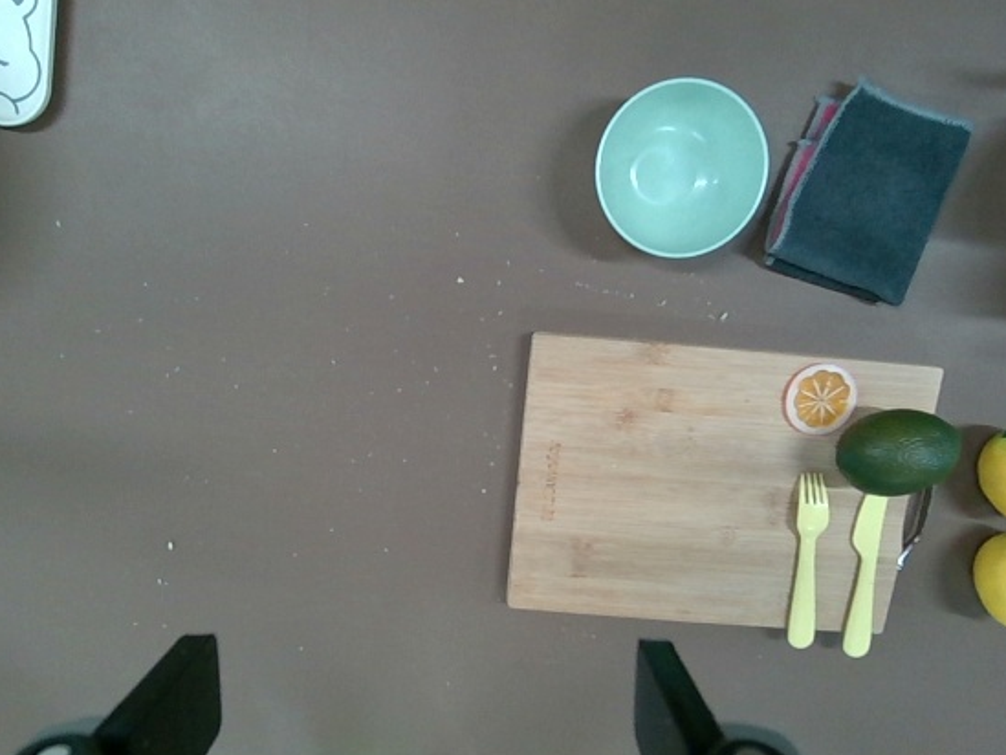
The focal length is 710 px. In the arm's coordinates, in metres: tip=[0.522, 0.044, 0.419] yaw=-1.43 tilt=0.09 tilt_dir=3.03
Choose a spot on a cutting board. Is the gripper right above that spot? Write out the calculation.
Cutting board: pixel (666, 459)
Going straight down, the gripper lands at: (473, 369)
Gap right in the picture ~ 0.155 m
Gap up in the picture ~ -0.073 m
Picture right, in the arm's axes = (cos(yaw), sin(yaw)) = (cos(-1.43), sin(-1.43)) = (0.140, -0.990)
Picture up, in the arm's axes = (-sin(yaw), cos(yaw)) = (0.990, 0.140)
Move = gap right * picture right + gap up * picture up = 0.155 * (0.140, -0.990) + (-0.073) * (0.990, 0.140) = (-0.051, -0.164) m
New position = tip + move = (0.522, 0.044) + (-0.051, -0.164) = (0.471, -0.120) m
Length of the move = sqrt((-0.051)**2 + (-0.164)**2) = 0.172 m
Lined up (within 0.02 m)? 0.172 >= 0.02, so no
